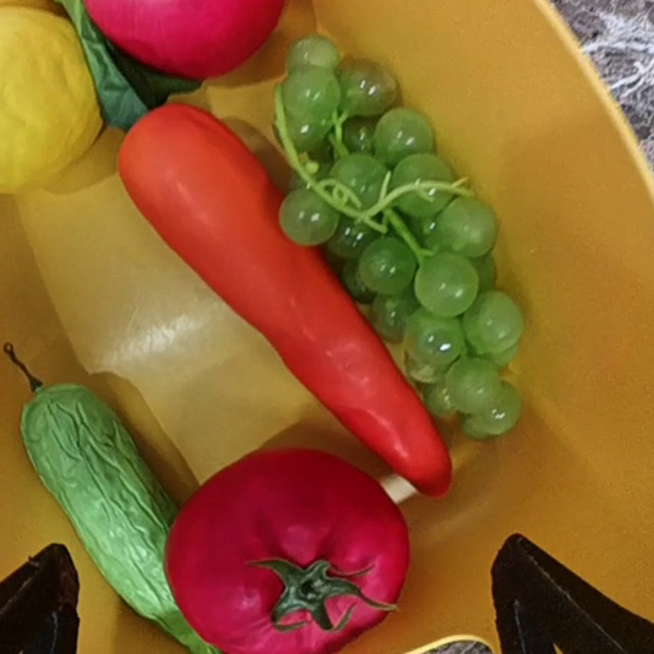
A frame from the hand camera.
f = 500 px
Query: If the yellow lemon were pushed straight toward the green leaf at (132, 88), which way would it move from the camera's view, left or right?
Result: Right
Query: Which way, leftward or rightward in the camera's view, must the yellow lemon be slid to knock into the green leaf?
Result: Rightward
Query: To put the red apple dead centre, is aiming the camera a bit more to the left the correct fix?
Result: Yes
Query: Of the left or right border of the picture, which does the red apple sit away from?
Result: Right
